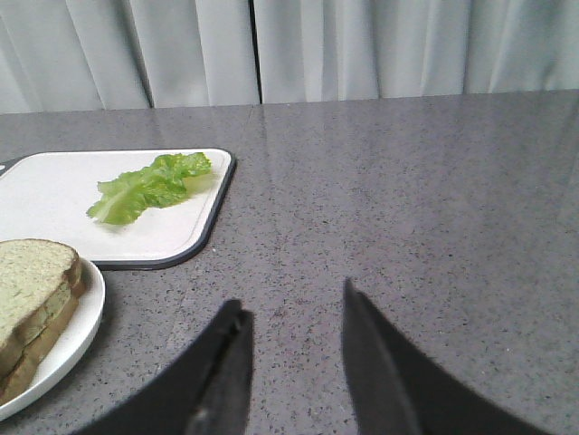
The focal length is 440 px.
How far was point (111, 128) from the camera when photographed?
72.6 cm

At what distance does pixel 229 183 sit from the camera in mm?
549

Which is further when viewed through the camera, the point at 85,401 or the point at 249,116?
the point at 249,116

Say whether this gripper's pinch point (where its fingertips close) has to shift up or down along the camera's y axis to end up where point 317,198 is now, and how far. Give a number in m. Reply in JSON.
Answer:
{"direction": "up", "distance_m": 0.042}

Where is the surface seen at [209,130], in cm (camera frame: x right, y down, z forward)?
(-12.0, -11.8, 69.2)

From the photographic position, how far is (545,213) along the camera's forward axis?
1.482 ft

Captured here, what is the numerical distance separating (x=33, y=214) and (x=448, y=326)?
1.481ft

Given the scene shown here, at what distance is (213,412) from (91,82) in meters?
0.813

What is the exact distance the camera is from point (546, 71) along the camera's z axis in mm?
723

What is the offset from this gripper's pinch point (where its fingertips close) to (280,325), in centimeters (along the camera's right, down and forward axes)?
(-0.8, 6.2, 23.6)

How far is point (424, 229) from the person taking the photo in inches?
17.48

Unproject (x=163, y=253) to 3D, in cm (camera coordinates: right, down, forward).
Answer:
(-11.9, 4.4, 42.9)

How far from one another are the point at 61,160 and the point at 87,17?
24.8 centimetres

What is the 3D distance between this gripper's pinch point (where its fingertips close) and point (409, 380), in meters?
0.046

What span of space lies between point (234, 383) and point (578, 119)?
70.7 cm

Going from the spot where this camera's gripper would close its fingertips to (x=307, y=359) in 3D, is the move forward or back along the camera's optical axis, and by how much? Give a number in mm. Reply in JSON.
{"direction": "forward", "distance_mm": 208}

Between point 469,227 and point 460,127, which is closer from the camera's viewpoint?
point 469,227

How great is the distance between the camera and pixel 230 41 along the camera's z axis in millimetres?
719

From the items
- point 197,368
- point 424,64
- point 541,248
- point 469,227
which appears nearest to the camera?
point 197,368

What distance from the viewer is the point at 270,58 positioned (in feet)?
2.409

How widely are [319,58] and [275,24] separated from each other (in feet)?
0.294

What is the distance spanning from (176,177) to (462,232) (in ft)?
1.013

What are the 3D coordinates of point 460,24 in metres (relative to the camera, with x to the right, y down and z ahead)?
(0.265, -0.277, 0.684)

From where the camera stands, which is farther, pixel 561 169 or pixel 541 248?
pixel 561 169

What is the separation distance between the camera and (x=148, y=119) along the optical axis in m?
0.750

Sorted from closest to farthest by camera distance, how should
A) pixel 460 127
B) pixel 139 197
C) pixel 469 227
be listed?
pixel 469 227 < pixel 139 197 < pixel 460 127

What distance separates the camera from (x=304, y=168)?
22.40 inches
